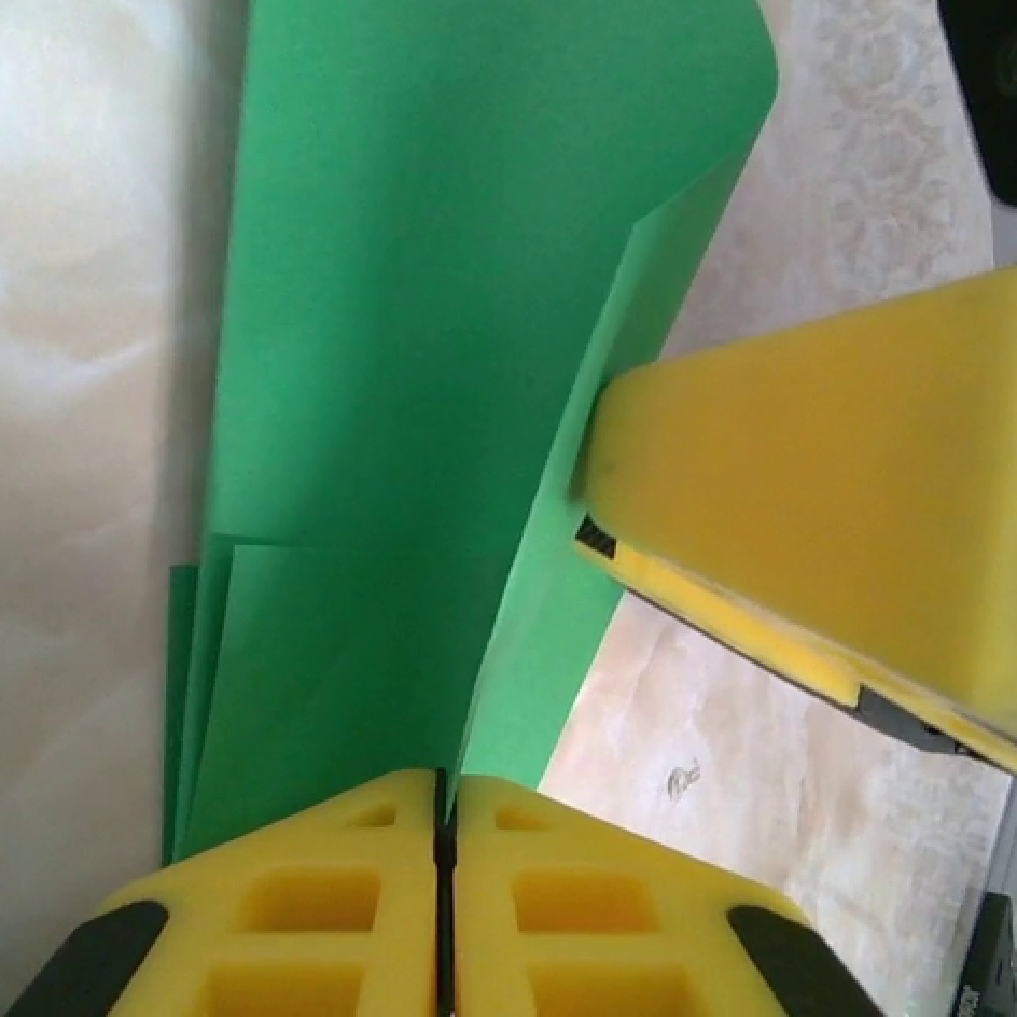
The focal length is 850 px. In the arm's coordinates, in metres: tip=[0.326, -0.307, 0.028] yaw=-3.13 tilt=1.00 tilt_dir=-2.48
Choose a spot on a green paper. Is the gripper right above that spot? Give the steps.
Green paper: at (457, 149)
Going straight down, the gripper lands at: (369, 797)
Error right in the image ≈ -0.004 m
Error up in the image ≈ 0.074 m
Image right, in the arm's axes = (cos(yaw), sin(yaw)) = (cos(-3.13), sin(-3.13)) = (-1.000, -0.012)
Image up, in the arm's axes = (-sin(yaw), cos(yaw)) = (0.012, -1.000)
Move = error right × image right + error up × image up = -0.004 × (-1.000, -0.012) + 0.074 × (0.012, -1.000) = (0.005, -0.074) m
Target = tip + move = (0.326, -0.307) + (0.005, -0.074) = (0.331, -0.381) m
Length of the move = √(0.005² + (-0.074)²) = 0.074 m
Lined up (within 0.02 m)? 0.074 ≥ 0.02, so no
